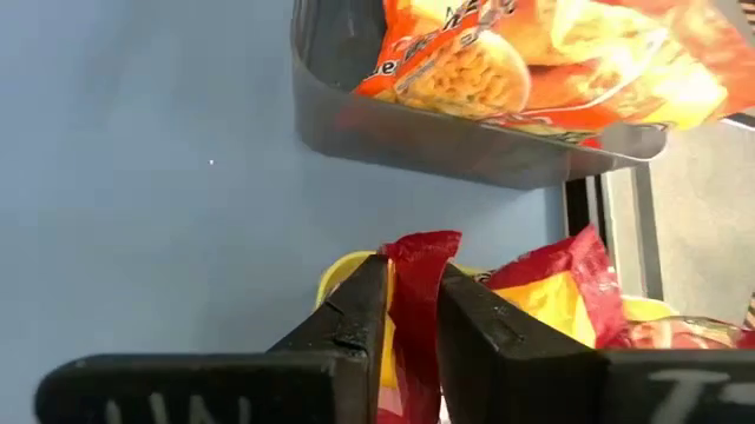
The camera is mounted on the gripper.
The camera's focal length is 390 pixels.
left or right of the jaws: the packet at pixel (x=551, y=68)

right

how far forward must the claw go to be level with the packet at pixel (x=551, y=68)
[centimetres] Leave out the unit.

2.4

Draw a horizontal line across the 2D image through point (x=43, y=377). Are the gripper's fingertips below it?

no

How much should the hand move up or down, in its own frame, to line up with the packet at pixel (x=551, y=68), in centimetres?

up by 5.5

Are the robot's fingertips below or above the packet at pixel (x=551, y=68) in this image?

below

